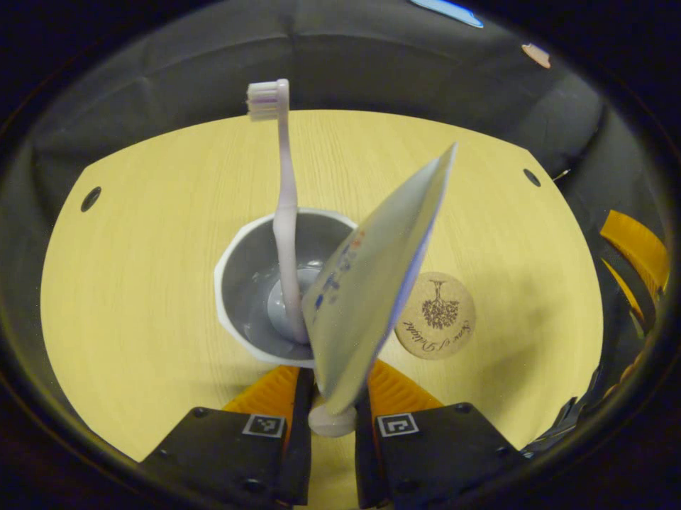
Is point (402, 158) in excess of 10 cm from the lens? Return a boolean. True
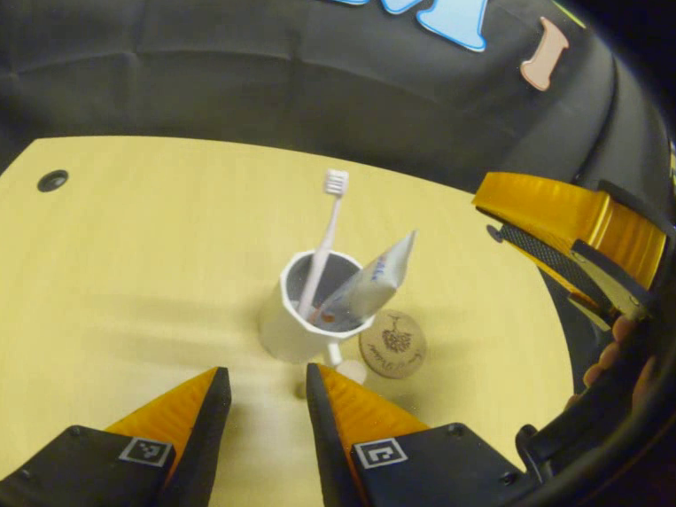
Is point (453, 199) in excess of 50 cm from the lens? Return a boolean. True
